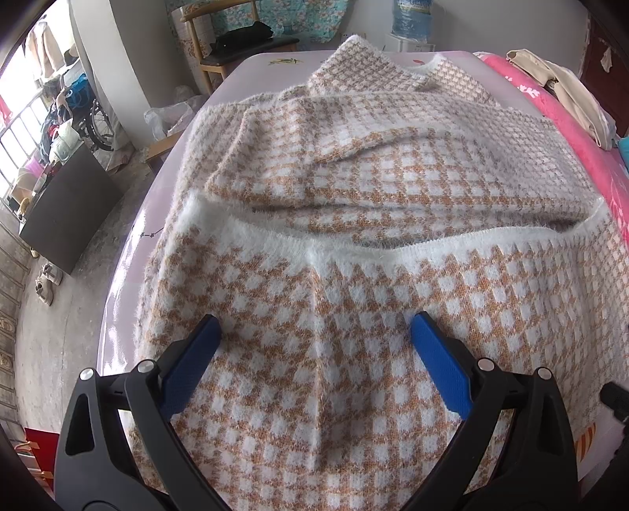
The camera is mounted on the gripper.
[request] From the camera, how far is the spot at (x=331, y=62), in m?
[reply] 0.224
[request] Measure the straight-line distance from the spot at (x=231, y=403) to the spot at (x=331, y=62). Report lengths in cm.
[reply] 33.0
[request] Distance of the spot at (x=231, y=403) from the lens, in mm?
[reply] 91
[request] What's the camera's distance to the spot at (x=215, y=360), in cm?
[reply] 10.1
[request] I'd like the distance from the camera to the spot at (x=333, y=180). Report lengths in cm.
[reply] 13.3
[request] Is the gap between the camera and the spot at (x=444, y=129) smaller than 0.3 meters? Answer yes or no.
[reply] yes
